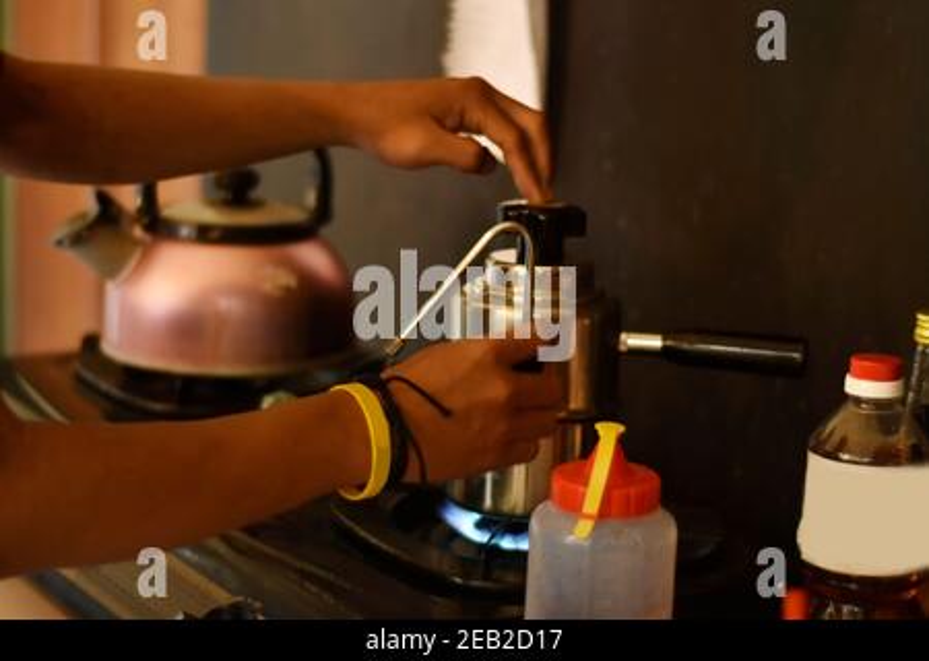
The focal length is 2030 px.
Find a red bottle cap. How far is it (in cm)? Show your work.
Pixel: (618, 488)
Edge pixels: (552, 484), (659, 490)
Span in pixels = √((659 - 552)² + (490 - 484)²) = 107 px
Physical span ≈ 5.9 cm
Depth = focal length × physical span / span in pixels = 2030 × 5.9 / 107 = 111.9 cm
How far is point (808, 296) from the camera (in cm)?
142.4
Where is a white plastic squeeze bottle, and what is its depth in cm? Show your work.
Pixel: (601, 542)
Edge pixels: (593, 618), (616, 424)
Span in pixels = √((616 - 593)² + (618 - 424)²) = 195 px
Physical span ≈ 10.8 cm
Depth = focal length × physical span / span in pixels = 2030 × 10.8 / 195 = 112.4 cm
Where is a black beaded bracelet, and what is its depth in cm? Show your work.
Pixel: (401, 424)
Edge pixels: (391, 374), (422, 484)
Span in pixels = √((422 - 391)² + (484 - 374)²) = 114 px
Physical span ≈ 6.6 cm
Depth = focal length × physical span / span in pixels = 2030 × 6.6 / 114 = 117.5 cm
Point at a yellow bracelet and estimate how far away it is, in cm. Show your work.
Pixel: (376, 441)
Edge pixels: (366, 387), (374, 496)
Span in pixels = √((374 - 366)² + (496 - 387)²) = 109 px
Physical span ≈ 6.4 cm
Depth = focal length × physical span / span in pixels = 2030 × 6.4 / 109 = 119.2 cm
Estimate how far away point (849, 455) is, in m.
1.186
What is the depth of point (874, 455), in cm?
118.1
